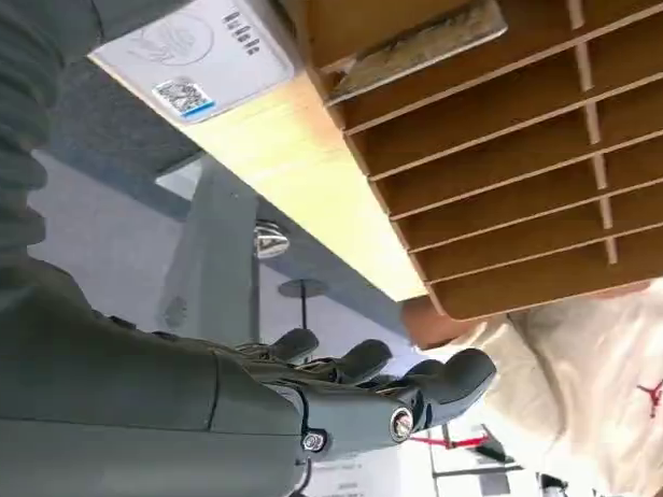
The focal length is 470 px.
range to the card located at (199, 53): 22cm.
camera-to-spot at pixel (335, 350) distance: 419cm.
depth reading for the spot at pixel (81, 241): 201cm.
the spot at pixel (587, 170) z-depth: 22cm.
the spot at pixel (147, 123) distance from lens: 139cm.
